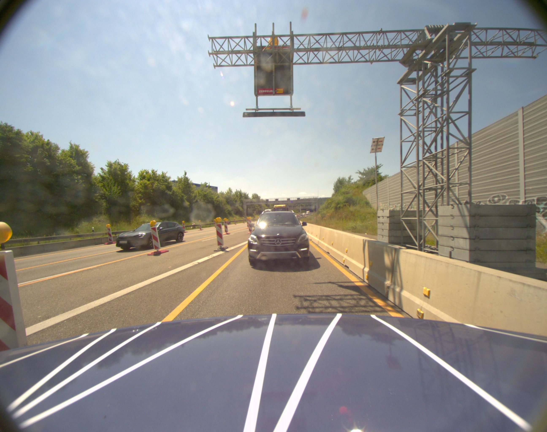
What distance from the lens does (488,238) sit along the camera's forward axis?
385 cm

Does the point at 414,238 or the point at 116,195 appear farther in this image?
the point at 116,195

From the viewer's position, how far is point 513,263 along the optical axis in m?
3.89

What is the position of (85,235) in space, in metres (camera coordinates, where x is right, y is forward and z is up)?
(-17.94, 18.26, -1.67)

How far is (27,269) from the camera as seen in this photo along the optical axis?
757 cm

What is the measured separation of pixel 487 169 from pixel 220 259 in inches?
573

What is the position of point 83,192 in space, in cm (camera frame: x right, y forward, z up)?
(-2555, 2568, 343)

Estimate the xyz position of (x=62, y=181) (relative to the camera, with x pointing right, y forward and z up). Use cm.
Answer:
(-2390, 2161, 409)

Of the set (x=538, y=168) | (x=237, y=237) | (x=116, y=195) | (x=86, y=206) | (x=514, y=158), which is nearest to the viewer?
(x=538, y=168)

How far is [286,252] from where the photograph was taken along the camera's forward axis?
541 centimetres

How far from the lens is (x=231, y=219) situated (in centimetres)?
5980

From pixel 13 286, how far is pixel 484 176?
789 inches

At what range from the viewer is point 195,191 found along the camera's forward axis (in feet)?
160

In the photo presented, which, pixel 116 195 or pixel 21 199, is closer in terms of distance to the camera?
pixel 21 199

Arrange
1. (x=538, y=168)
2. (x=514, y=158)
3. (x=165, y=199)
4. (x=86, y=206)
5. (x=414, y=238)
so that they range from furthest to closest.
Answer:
(x=165, y=199) > (x=86, y=206) > (x=514, y=158) > (x=538, y=168) > (x=414, y=238)

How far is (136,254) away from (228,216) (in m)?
51.4

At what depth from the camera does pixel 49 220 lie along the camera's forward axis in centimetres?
2028

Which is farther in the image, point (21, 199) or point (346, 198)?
point (346, 198)

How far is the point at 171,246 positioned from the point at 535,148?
61.1 ft

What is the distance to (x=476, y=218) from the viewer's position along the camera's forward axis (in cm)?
385

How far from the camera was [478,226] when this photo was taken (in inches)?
151

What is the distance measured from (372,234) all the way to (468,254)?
33.3ft

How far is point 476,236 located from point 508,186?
9.21m
